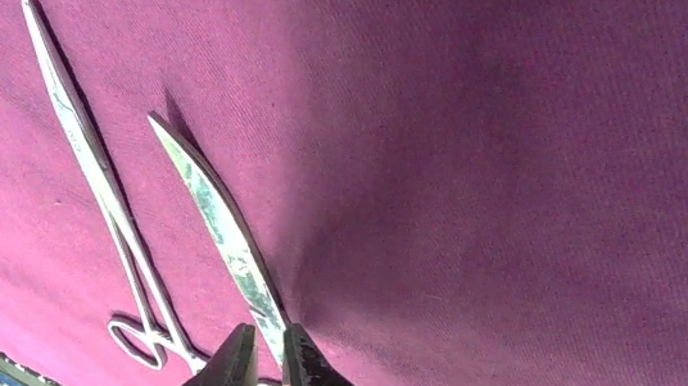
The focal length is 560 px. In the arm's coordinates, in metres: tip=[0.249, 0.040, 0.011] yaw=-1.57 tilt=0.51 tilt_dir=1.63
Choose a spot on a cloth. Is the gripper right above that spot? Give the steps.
Cloth: at (499, 131)
Spot straight below the gripper: (278, 319)
Offset right in the image ≈ 0.036 m
Offset up in the image ≈ 0.077 m
Image right, in the arm's axes = (cos(yaw), sin(yaw)) = (cos(-1.57), sin(-1.57)) = (0.001, -1.000)
Image up, in the arm's axes = (-sin(yaw), cos(yaw)) = (1.000, 0.001)
Move = offset right * image right + offset up * image up = 0.036 * (0.001, -1.000) + 0.077 * (1.000, 0.001) = (0.077, -0.036) m
Target = tip + move = (0.249, 0.040) + (0.077, -0.036) = (0.326, 0.004) m
Distance to move = sqrt(0.077^2 + (-0.036)^2) = 0.085 m
Lined up (within 0.02 m)? 0.085 >= 0.02, so no
